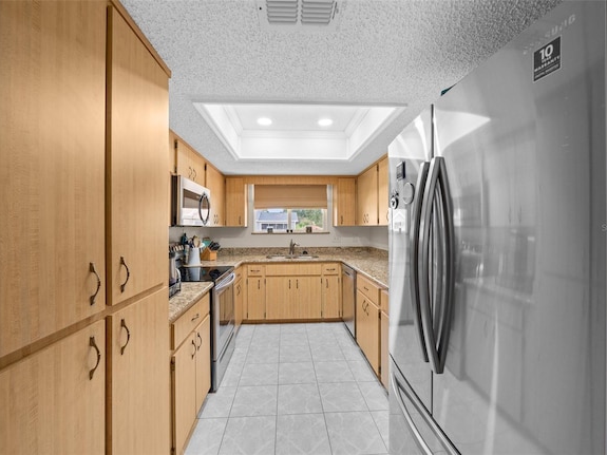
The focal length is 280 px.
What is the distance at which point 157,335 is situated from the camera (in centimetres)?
124

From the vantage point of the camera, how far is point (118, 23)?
96 cm

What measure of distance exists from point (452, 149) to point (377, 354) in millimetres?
2007

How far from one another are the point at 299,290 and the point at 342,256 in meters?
0.93

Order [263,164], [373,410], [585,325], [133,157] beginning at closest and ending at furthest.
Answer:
[585,325] → [133,157] → [373,410] → [263,164]

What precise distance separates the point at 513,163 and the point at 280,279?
11.4 ft

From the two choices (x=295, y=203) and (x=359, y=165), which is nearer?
(x=359, y=165)

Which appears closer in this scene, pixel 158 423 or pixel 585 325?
pixel 585 325

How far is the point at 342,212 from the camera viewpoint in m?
4.36

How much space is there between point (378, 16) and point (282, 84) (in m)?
0.66

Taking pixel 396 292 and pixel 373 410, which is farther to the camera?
pixel 373 410

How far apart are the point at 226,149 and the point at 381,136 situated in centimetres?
152

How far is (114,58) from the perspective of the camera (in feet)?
3.03

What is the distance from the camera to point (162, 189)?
1.29 metres

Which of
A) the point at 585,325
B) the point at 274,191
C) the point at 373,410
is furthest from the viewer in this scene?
the point at 274,191

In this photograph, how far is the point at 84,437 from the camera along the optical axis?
79cm

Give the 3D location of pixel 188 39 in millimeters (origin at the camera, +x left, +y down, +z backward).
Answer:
(495, -809, -1201)

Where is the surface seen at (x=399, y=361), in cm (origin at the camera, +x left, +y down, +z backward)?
(-45, 63, -133)

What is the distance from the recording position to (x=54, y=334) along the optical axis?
26.8 inches

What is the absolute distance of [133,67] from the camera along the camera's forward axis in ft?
3.44

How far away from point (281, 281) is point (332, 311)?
2.74ft

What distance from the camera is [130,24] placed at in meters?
1.04

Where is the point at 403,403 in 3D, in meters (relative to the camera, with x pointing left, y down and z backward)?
(-0.45, 0.79, -1.25)
